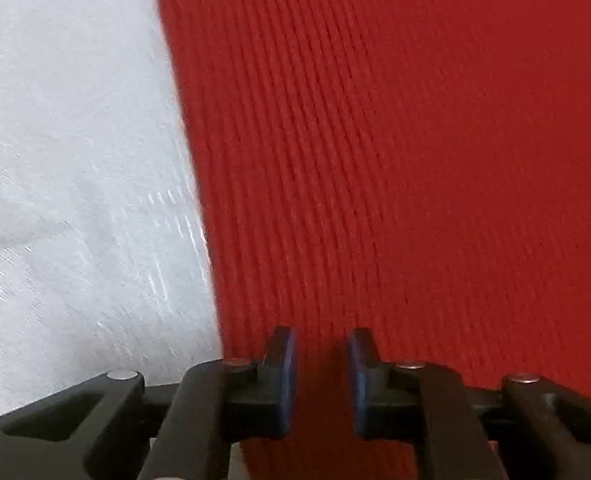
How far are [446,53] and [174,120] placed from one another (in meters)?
0.109

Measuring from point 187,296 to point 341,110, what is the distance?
0.083 meters

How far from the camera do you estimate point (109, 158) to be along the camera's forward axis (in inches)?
6.86

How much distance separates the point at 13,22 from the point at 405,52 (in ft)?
0.518

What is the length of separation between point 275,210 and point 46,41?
113 mm

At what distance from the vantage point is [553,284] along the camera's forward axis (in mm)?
168

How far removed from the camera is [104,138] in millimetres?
175

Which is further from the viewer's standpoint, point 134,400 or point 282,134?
point 282,134

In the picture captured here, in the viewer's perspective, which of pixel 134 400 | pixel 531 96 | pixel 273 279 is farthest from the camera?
pixel 531 96

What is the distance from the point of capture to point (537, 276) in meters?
0.168

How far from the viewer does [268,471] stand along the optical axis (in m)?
0.149

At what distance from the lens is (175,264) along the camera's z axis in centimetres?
17.1

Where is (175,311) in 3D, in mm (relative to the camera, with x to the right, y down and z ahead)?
(-39, 24, 168)

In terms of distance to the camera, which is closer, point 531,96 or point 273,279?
point 273,279

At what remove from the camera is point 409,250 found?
165mm

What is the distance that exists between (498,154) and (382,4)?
76 mm

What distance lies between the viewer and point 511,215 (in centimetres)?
17.5

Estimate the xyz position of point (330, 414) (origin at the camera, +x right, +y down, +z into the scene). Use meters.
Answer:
(0.010, 0.053, 0.153)

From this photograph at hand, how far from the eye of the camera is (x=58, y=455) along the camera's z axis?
65mm

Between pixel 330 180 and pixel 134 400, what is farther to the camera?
pixel 330 180

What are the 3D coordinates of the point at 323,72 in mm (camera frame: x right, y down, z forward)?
(10, -61, 184)

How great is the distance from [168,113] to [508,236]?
12.7 centimetres

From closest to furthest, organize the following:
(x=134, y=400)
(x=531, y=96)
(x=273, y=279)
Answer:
1. (x=134, y=400)
2. (x=273, y=279)
3. (x=531, y=96)
